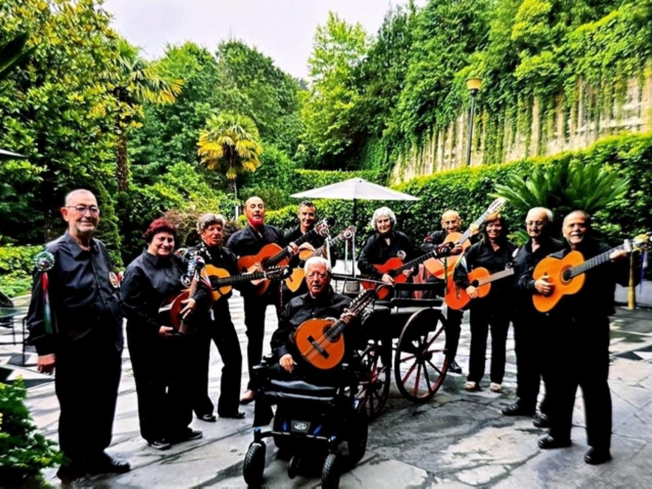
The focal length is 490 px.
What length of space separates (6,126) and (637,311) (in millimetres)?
14201

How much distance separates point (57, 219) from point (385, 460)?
15.1 meters

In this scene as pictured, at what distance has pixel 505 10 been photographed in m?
16.5

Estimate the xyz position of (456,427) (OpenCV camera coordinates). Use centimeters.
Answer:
(105, 148, 398)

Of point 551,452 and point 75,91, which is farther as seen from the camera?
point 75,91

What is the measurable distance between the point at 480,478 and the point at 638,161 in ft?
25.0

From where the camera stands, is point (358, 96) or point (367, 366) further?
point (358, 96)

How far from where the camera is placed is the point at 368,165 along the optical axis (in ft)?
90.8

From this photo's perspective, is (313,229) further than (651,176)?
No

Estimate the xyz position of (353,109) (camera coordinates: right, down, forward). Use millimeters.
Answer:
(1595, -7849, 28495)

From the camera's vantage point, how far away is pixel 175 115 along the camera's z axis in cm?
3004

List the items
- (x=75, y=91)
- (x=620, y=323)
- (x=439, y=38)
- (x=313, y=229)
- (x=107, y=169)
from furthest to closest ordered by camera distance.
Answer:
(x=439, y=38), (x=107, y=169), (x=75, y=91), (x=620, y=323), (x=313, y=229)

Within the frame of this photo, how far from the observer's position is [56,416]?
4.15 m

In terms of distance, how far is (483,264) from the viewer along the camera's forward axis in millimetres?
4773

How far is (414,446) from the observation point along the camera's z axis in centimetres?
363

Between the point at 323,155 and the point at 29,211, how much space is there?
1893 centimetres

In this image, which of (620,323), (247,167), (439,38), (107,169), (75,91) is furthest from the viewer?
(247,167)

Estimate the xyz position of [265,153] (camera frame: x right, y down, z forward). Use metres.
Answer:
(-3.84, -5.70, 30.85)

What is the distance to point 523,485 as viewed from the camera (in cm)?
305

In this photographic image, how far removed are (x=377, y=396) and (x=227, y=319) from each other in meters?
1.44

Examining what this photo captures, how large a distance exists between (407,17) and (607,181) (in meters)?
25.3

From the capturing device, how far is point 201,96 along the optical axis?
103 feet

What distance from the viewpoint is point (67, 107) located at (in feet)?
42.5
